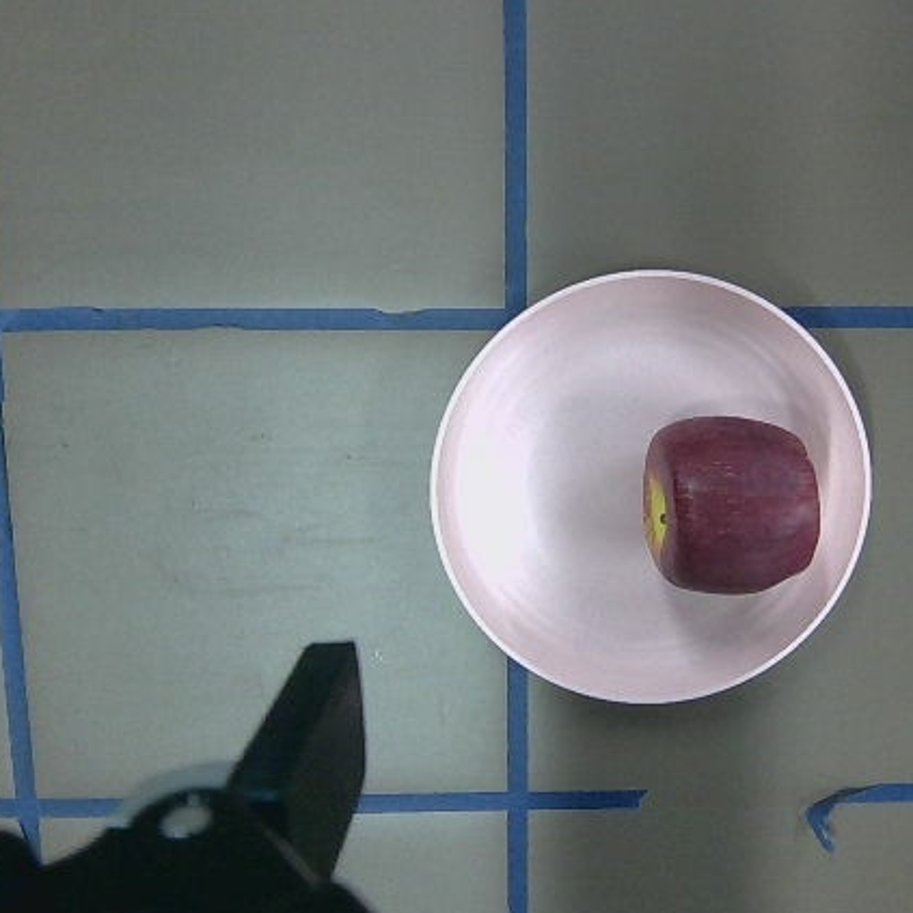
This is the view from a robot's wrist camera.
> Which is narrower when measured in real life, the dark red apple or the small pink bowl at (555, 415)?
The dark red apple
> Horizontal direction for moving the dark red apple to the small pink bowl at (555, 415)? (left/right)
Left
